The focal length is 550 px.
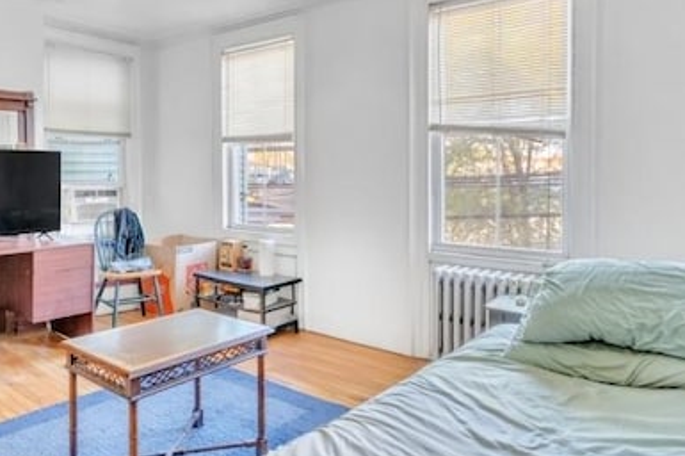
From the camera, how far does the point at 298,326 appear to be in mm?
4435

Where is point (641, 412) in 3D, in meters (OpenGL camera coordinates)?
(0.83, -0.51, -1.72)

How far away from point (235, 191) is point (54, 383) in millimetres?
2218

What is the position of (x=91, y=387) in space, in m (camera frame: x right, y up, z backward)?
(-1.46, -0.92, -3.16)

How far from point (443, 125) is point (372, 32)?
2.82 feet

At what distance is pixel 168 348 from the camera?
84.3 inches

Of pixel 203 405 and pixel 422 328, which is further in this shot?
pixel 422 328

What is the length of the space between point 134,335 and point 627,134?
2.62m

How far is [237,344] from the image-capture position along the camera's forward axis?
2.32 meters

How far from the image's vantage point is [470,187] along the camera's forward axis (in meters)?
3.62

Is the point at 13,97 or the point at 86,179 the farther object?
the point at 86,179

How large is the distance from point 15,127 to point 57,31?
1.04 meters

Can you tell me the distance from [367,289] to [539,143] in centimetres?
153

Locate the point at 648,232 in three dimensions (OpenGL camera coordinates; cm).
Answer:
(153, -1, -300)

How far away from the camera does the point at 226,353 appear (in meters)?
2.32

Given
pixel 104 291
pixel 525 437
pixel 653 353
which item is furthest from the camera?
pixel 104 291

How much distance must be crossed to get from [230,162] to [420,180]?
1.94m

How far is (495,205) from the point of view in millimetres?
3535

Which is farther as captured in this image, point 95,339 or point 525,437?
point 95,339

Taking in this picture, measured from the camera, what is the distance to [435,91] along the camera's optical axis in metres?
3.63

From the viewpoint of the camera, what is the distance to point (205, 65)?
4.84 metres

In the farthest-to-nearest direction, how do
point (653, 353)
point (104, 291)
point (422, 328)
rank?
point (104, 291), point (422, 328), point (653, 353)

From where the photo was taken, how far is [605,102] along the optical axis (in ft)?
9.99
